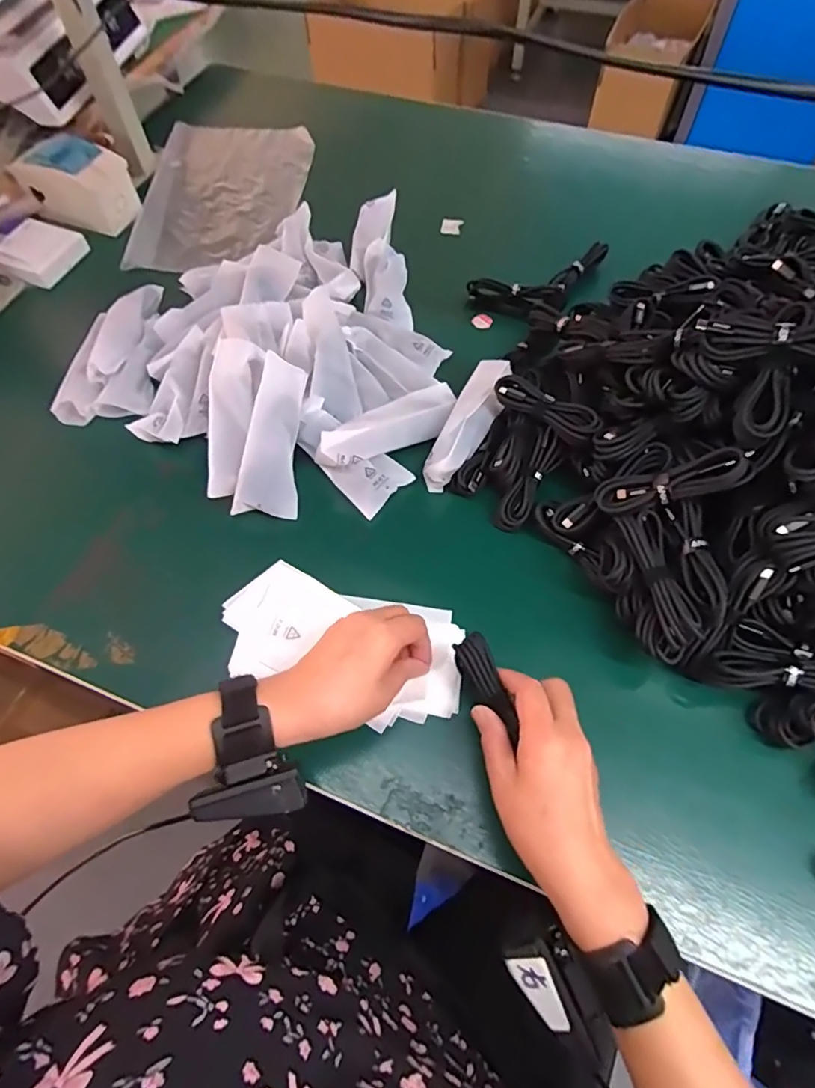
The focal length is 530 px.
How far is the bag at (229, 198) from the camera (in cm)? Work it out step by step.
Endpoints: (121, 267), (307, 131)
True size ≈ 33.3 cm
Size in the image = √((307 − 121)² + (267 − 131)²) = 230 px
Depth = focal length × true size / size in the image = 530 × 33.3 / 230 = 76.7 cm
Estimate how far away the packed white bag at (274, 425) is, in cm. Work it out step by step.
Endpoints: (277, 354), (264, 513)
True size ≈ 15.4 cm
Size in the image = √((277 − 264)² + (513 − 354)²) = 160 px
Depth = focal length × true size / size in the image = 530 × 15.4 / 160 = 51.0 cm
